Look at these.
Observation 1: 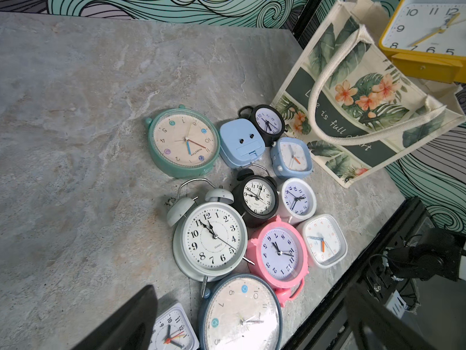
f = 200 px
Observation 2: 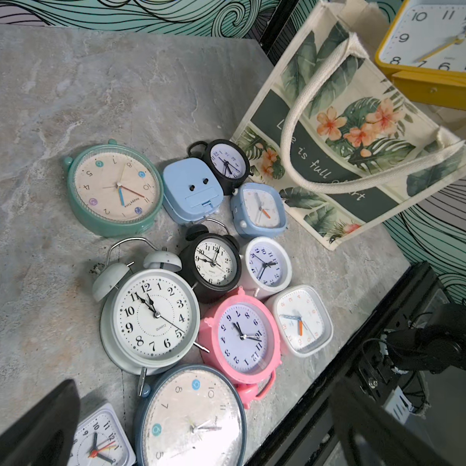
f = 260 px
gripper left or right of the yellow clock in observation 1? Left.
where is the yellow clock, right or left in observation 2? Right.
